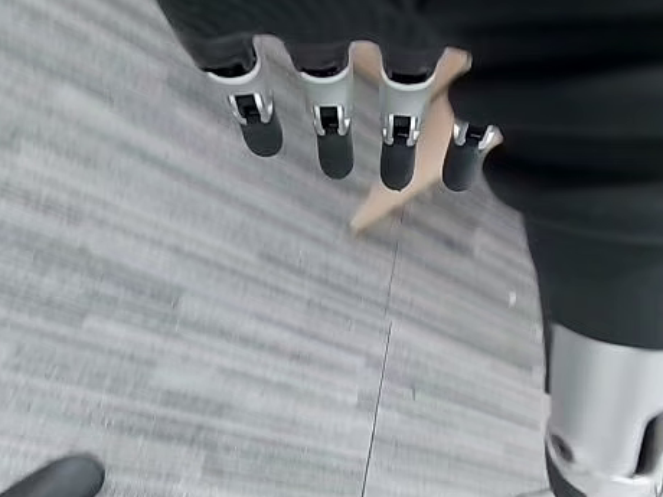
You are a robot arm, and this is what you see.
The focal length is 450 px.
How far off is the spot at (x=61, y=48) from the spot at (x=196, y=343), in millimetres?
Approximately 400 mm.
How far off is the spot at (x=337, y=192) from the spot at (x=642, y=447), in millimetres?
Approximately 729 mm.
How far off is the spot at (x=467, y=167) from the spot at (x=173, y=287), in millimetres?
Approximately 502 mm.
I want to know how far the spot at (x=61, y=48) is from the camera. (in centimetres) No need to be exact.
It's 61 cm away.
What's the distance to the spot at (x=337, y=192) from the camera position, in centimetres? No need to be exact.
78 cm.
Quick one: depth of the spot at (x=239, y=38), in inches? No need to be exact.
Looks like 3 in.
